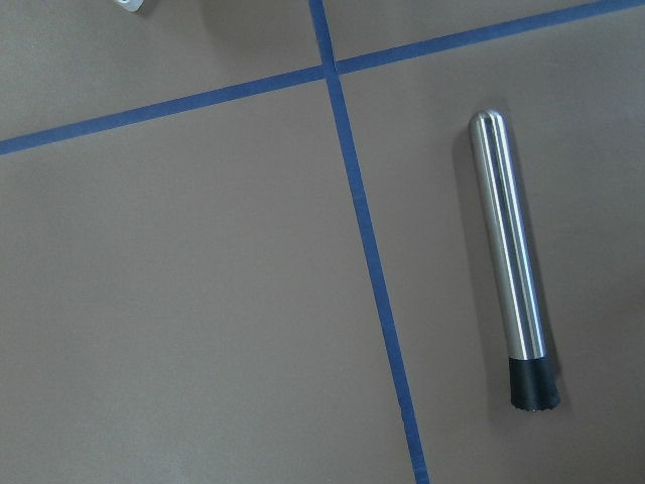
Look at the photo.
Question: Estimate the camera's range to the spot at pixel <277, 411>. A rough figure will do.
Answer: around 35 centimetres

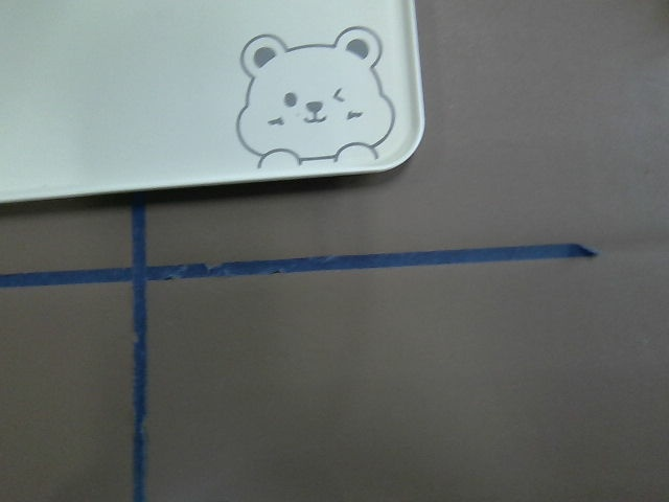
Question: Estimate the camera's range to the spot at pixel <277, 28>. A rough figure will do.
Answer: around 36 centimetres

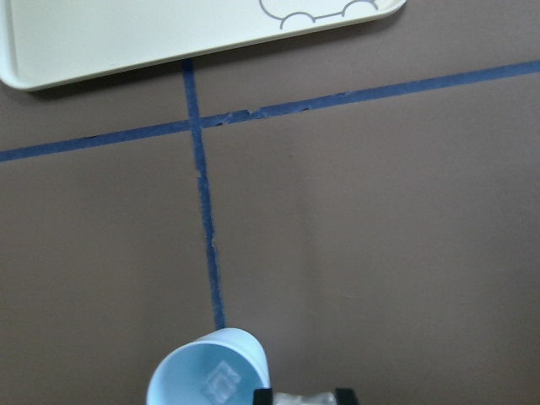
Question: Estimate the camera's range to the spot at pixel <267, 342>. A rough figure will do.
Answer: around 32 centimetres

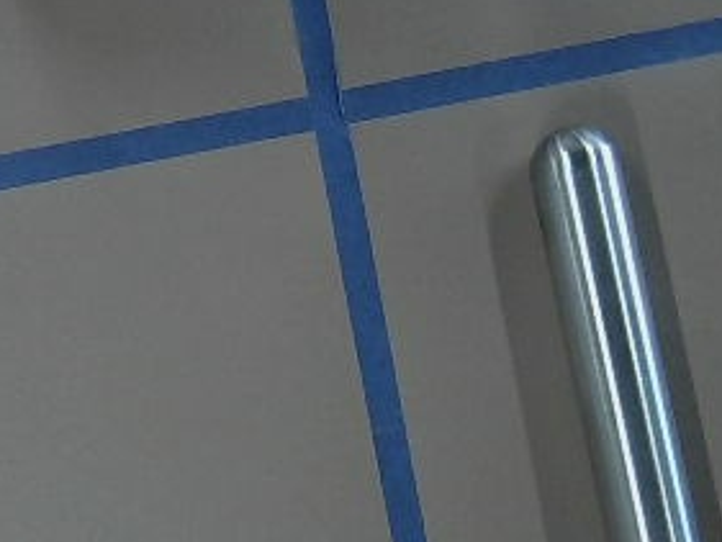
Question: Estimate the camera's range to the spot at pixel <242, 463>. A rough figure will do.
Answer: around 34 centimetres

